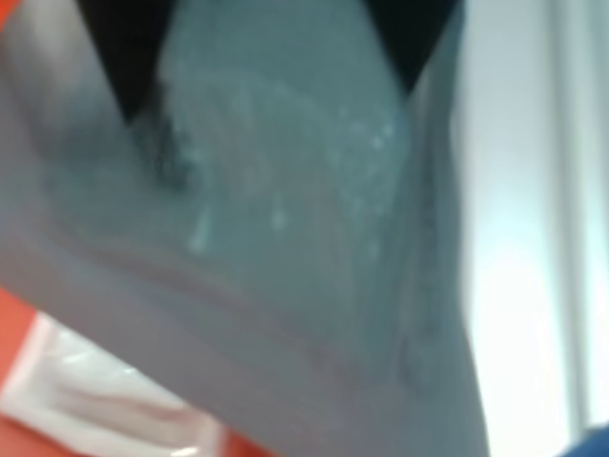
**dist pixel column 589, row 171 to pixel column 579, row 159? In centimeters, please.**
0.6

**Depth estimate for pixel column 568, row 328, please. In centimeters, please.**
33.4

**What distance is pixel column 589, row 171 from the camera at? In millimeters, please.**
361

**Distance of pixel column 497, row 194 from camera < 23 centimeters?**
Nope.

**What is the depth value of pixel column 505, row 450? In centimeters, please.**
31.3

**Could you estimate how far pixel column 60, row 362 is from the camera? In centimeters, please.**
28.9

